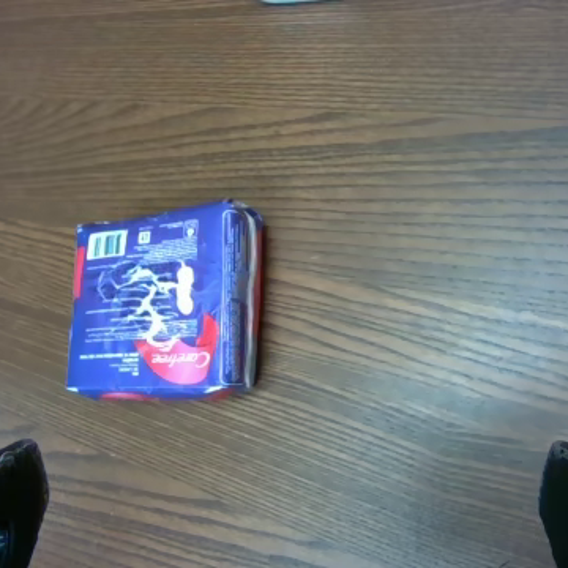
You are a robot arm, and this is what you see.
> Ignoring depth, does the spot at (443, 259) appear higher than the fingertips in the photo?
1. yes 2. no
1
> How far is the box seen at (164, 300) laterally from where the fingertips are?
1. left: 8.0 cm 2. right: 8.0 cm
1
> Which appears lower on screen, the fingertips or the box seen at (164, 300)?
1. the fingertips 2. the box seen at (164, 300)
1
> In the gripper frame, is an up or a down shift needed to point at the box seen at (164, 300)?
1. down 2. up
1
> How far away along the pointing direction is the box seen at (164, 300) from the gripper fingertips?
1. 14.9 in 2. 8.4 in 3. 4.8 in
2
